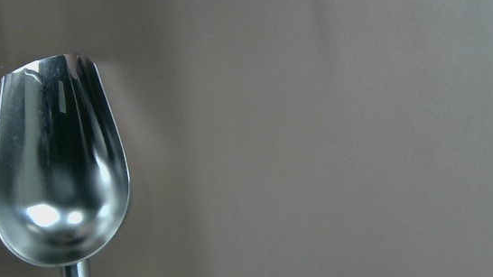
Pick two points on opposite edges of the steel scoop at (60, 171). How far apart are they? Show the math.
Actual size ≈ 14.9 cm
Edges: (54, 265), (69, 54)
Size in the image = √((69 − 54)² + (265 − 54)²) = 212 px
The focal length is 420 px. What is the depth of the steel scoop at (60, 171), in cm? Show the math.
Distance from the camera = focal length × actual size ÷ size in the image = 420 × 14.9 ÷ 212 = 29.5 cm
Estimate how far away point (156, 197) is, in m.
0.33
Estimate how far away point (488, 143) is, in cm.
33.2
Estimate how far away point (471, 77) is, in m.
0.33
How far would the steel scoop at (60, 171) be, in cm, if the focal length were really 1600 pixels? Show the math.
Distance from the camera = focal length × actual size ÷ size in the image = 1600 × 14.9 ÷ 212 = 112.5 cm
